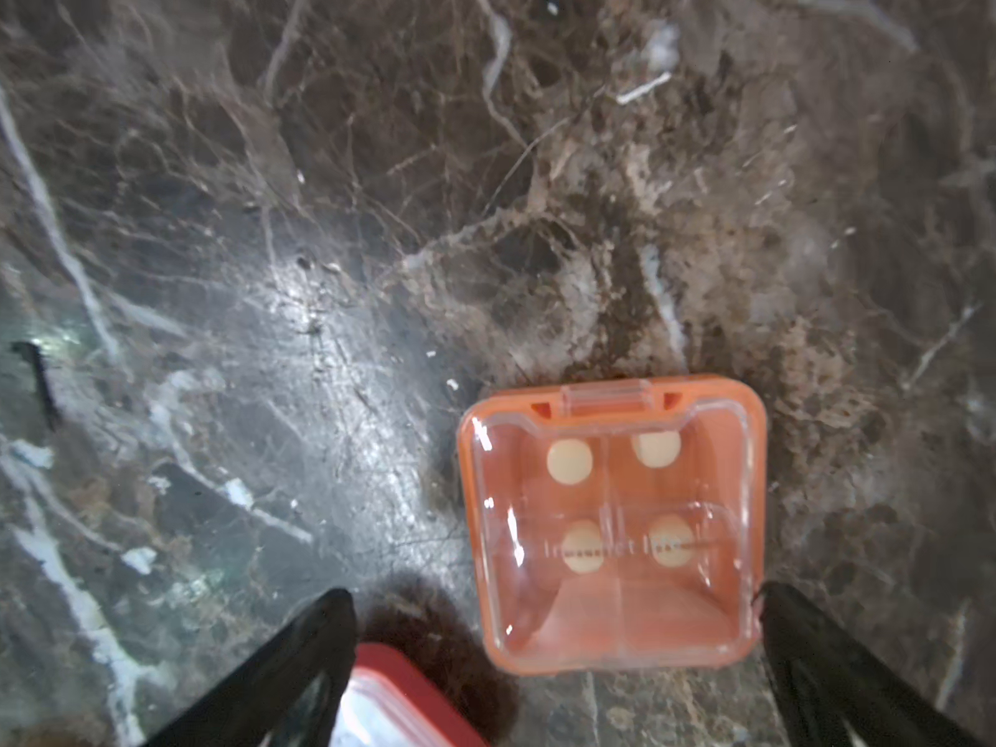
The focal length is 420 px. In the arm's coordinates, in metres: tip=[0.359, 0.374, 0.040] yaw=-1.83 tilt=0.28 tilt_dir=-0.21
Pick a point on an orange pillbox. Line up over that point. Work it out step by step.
Orange pillbox: at (612, 523)
Where the gripper would land: (560, 564)
Offset right in the image ≈ 0.014 m
Offset up in the image ≈ 0.011 m
Image right, in the arm's axes = (cos(yaw), sin(yaw)) = (cos(-1.83), sin(-1.83)) = (-0.256, -0.967)
Image up, in the arm's axes = (-sin(yaw), cos(yaw)) = (0.967, -0.256)
Move = offset right × image right + offset up × image up = 0.014 × (-0.256, -0.967) + 0.011 × (0.967, -0.256) = (0.007, -0.016) m
New position = tip + move = (0.359, 0.374) + (0.007, -0.016) = (0.366, 0.358) m
Length of the move = √(0.007² + (-0.016)²) = 0.017 m
Lined up before the move (within 0.02 m)? 0.017 < 0.02, so yes
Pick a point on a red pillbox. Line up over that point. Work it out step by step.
Red pillbox: at (401, 699)
Where the gripper would land: (560, 564)
Offset right in the image ≈ -0.041 m
Offset up in the image ≈ -0.033 m
Image right, in the arm's axes = (cos(yaw), sin(yaw)) = (cos(-1.83), sin(-1.83)) = (-0.256, -0.967)
Image up, in the arm's axes = (-sin(yaw), cos(yaw)) = (0.967, -0.256)
Move = offset right × image right + offset up × image up = -0.041 × (-0.256, -0.967) + (-0.033) × (0.967, -0.256) = (-0.021, 0.048) m
New position = tip + move = (0.359, 0.374) + (-0.021, 0.048) = (0.338, 0.422) m
Length of the move = √((-0.021)² + 0.048²) = 0.052 m
Lined up before the move (within 0.02 m)? 0.052 ≥ 0.02, so no
